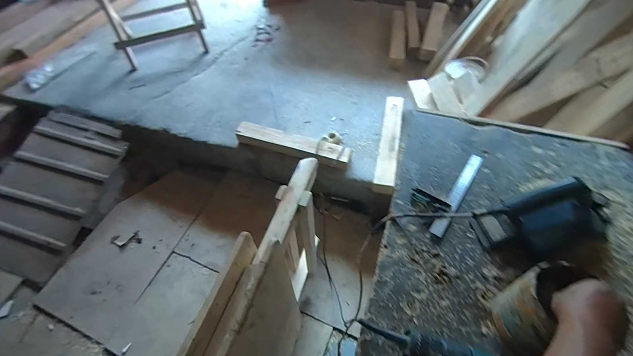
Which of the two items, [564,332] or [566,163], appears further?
[566,163]

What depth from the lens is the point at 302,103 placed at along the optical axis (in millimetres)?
1811

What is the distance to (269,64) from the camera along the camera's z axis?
2.006 metres

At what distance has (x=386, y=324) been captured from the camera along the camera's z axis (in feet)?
1.781

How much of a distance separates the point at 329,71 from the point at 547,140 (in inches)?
56.90

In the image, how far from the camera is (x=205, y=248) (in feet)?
5.086

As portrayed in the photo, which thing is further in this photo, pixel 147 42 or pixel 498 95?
pixel 147 42

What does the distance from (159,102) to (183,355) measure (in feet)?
5.831

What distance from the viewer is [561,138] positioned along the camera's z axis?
86.0 centimetres

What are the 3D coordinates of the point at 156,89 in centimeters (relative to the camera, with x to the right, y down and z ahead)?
(-112.8, -62.5, 201.9)

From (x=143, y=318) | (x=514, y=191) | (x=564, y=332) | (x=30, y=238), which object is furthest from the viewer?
(x=30, y=238)

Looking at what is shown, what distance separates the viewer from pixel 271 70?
1.959 m

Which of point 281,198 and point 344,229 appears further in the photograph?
point 344,229

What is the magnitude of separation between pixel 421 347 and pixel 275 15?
2.645m

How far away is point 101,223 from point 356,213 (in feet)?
4.752

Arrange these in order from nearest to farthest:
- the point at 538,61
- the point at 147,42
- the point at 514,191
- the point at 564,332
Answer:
the point at 564,332, the point at 514,191, the point at 538,61, the point at 147,42

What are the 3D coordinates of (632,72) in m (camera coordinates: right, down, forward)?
(0.903, -0.302, 0.819)

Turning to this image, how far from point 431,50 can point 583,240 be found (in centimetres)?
163.4

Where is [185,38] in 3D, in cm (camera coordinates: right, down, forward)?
(-103.8, -110.4, 227.4)

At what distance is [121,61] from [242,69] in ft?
3.186

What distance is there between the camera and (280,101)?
1792 millimetres

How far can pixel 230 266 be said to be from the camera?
600 mm

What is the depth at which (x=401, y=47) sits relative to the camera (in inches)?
79.19
